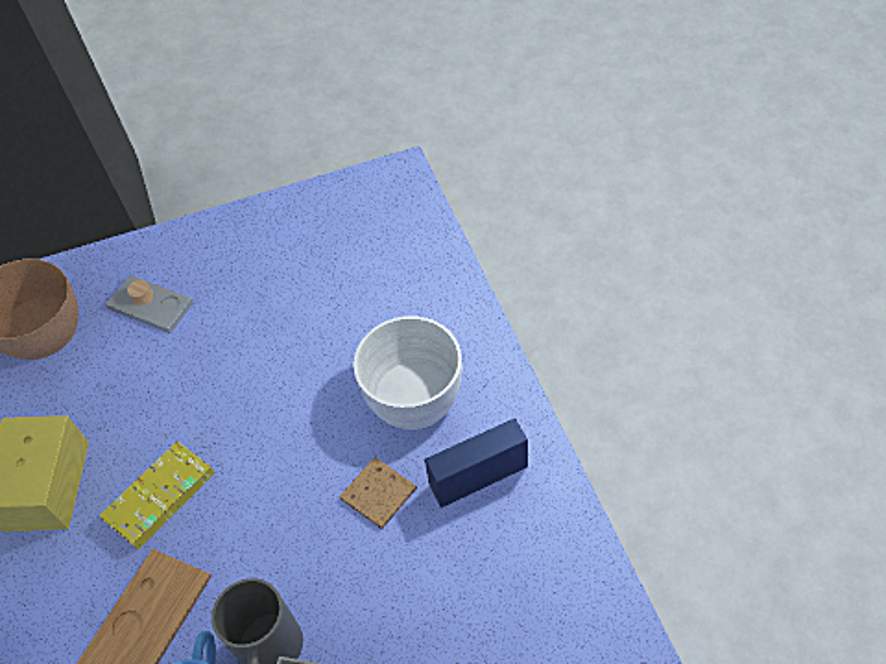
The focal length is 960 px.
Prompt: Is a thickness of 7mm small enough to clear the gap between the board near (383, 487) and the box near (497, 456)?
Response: yes

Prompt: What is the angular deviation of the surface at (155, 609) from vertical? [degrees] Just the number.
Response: 90

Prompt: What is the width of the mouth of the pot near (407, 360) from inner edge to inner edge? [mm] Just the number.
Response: 118

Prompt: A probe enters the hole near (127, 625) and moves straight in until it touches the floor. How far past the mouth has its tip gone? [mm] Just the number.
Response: 4

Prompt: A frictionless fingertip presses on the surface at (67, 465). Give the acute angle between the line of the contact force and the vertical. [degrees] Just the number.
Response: 90

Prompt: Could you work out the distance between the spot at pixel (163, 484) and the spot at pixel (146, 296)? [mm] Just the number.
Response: 274

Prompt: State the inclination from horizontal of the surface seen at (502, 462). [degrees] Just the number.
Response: 89

